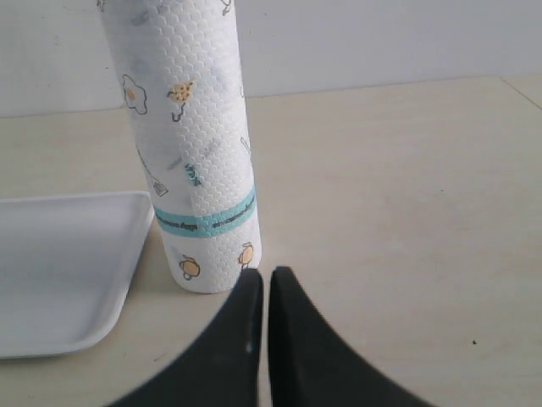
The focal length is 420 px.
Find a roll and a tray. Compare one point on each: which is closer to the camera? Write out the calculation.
Roll: pixel (174, 48), depth: about 23.7 cm
Tray: pixel (70, 249), depth: about 40.6 cm
Depths: 23.7 < 40.6
Closer: roll
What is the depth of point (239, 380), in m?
0.066
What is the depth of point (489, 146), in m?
0.499
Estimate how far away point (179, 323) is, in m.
0.327
